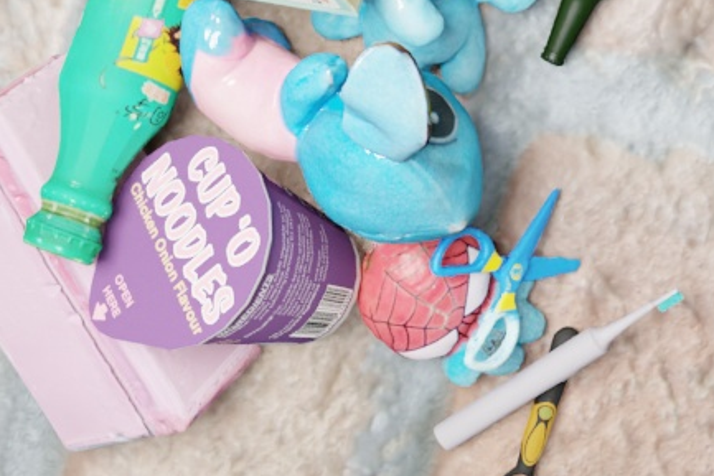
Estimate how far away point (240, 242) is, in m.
0.835
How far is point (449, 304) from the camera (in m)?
0.908
